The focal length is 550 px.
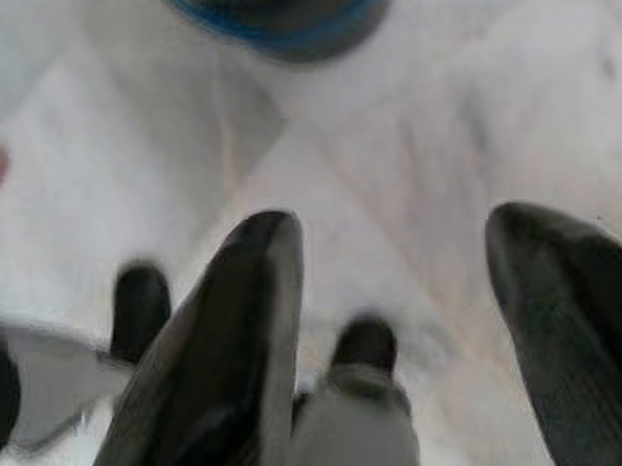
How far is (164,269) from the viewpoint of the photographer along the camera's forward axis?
0.716m

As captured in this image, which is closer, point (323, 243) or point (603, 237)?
point (603, 237)

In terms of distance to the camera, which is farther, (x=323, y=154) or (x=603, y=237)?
(x=323, y=154)

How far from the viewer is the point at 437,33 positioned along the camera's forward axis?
663 mm

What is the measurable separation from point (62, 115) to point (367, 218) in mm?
426

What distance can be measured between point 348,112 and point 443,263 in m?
0.218

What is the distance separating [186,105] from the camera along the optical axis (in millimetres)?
709

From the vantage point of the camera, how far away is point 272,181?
69.3 centimetres

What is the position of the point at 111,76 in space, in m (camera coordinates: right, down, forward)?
(-0.263, -0.206, 0.726)

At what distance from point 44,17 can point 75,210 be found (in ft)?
0.880

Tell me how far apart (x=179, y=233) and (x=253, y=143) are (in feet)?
0.485

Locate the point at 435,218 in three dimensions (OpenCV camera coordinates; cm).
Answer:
(15.0, -1.8, 66.5)

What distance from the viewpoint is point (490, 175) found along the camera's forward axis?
0.659 m

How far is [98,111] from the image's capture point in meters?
0.729

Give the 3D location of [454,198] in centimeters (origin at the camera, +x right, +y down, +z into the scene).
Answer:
(17.3, -4.2, 66.3)

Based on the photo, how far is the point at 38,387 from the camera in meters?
0.421

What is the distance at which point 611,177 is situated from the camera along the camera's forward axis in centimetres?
64.9

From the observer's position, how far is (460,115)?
2.172 feet

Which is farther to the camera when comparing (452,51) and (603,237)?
(452,51)

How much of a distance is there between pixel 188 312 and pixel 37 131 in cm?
76.8

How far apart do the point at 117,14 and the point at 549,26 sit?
0.554 metres
